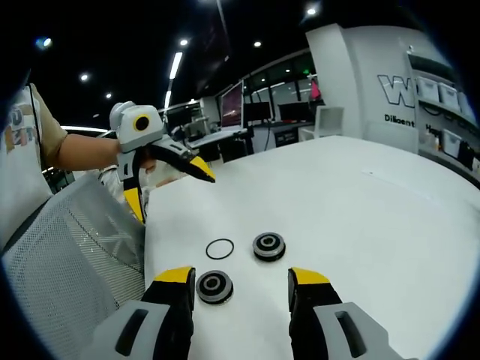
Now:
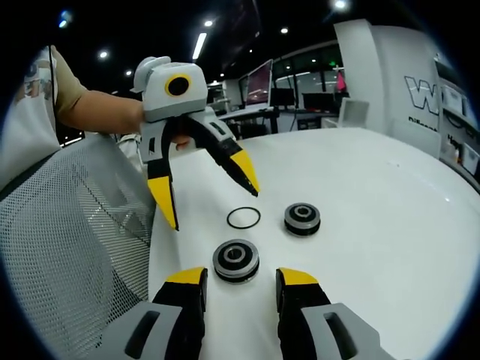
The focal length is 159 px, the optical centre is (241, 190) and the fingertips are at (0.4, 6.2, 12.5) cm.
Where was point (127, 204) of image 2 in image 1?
[116, 234]
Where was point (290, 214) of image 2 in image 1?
[257, 244]
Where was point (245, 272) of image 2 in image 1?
[221, 297]
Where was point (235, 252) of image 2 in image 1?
[212, 281]
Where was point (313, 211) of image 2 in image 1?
[277, 239]
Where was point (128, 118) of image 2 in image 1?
[106, 154]
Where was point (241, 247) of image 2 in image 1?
[216, 277]
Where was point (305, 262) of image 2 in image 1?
[273, 285]
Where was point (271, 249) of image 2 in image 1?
[243, 275]
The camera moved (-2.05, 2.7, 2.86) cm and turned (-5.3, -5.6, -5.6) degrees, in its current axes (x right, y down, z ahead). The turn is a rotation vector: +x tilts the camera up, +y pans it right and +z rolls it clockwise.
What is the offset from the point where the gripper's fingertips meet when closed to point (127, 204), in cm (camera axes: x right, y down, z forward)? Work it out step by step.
In image 1: (116, 234)
Lens distortion: too large to triangulate
Estimated depth ≈ 22.3 cm
Right of the camera ≈ -19.7 cm
Down from the camera ≈ 2.4 cm
From the fingertips = (right, down, depth) − fingertips = (-19.7, 2.4, 22.3) − (0.4, 6.2, 12.5) = (-20.1, -3.8, 9.8) cm
Between the fingers? no
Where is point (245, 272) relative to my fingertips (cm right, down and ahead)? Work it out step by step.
In image 1: (221, 297)
Lens distortion: too large to triangulate
Estimated depth ≈ 11.8 cm
Right of the camera ≈ 0.3 cm
Down from the camera ≈ 6.7 cm
From the fingertips = (right, down, depth) − fingertips = (0.3, 6.7, 11.8) − (0.4, 6.2, 12.5) = (-0.1, 0.5, -0.7) cm
Between the fingers? yes
